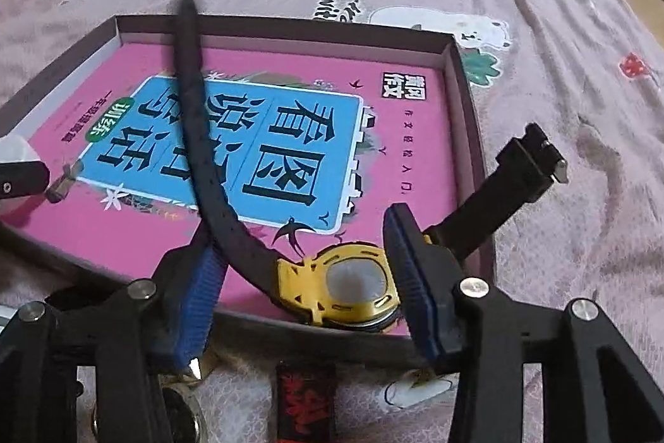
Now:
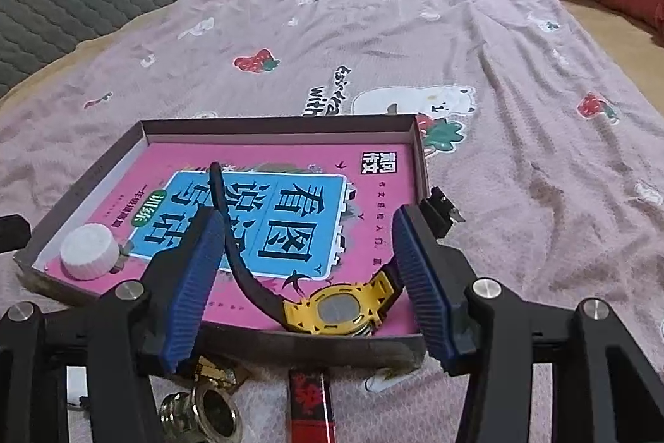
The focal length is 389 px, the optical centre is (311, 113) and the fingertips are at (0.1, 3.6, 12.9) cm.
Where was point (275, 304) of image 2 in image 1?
[265, 265]
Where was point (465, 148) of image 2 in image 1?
[502, 85]
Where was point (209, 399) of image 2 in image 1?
[167, 400]
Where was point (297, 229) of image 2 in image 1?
[298, 160]
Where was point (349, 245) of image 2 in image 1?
[366, 188]
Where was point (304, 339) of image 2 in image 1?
[307, 333]
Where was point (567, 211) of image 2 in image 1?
[624, 177]
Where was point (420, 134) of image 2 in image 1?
[458, 56]
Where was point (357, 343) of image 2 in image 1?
[388, 343]
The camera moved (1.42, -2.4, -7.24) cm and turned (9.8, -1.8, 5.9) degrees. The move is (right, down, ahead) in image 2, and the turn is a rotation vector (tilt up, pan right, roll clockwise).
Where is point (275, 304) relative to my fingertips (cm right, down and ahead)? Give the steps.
In image 1: (265, 265)
Lens distortion: too large to triangulate
Depth by eye ≈ 18.5 cm
Right of the camera ≈ -1.8 cm
Down from the camera ≈ 9.9 cm
From the fingertips = (right, down, depth) − fingertips = (-1.8, 9.9, 18.5) − (0.1, 3.6, 12.9) = (-1.9, 6.3, 5.6) cm
Is that point where the fingertips would close? no
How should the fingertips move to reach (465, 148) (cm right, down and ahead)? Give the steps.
In image 1: (502, 85)
Lens distortion: too large to triangulate
Depth by eye ≈ 35.3 cm
Right of the camera ≈ 14.9 cm
Down from the camera ≈ 3.3 cm
From the fingertips = (right, down, depth) − fingertips = (14.9, 3.3, 35.3) − (0.1, 3.6, 12.9) = (14.8, -0.3, 22.4) cm
Is that point where the fingertips would close? no
